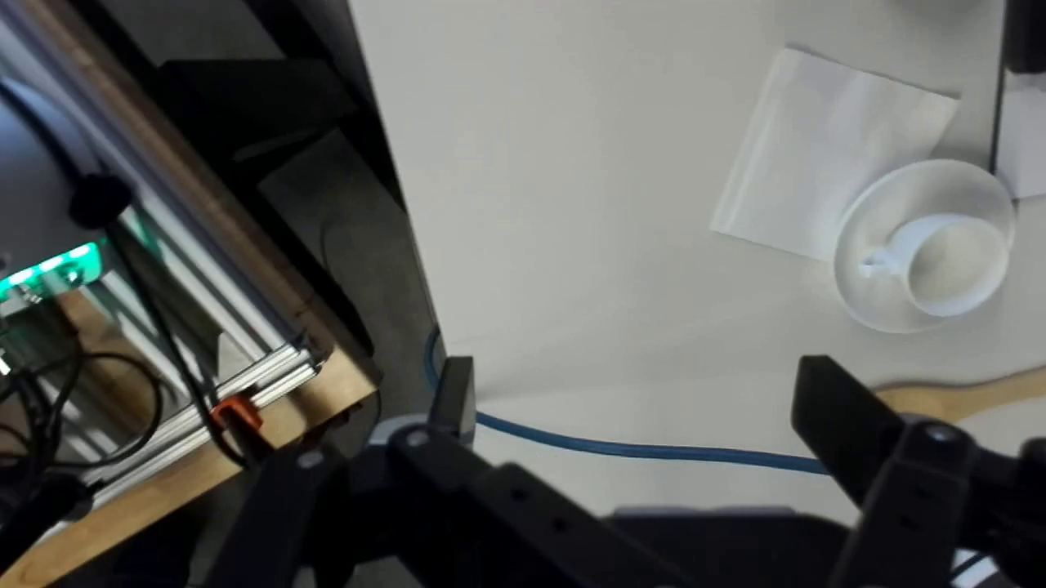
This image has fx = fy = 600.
[request] Would the mug at (951, 265) make it through a 6cm-wide passage? True or false?
[reply] False.
[request] Kindly provide the distance between the mug at (951, 265) and the plate at (923, 189). Answer in cm. Just the number.
[reply] 6.1
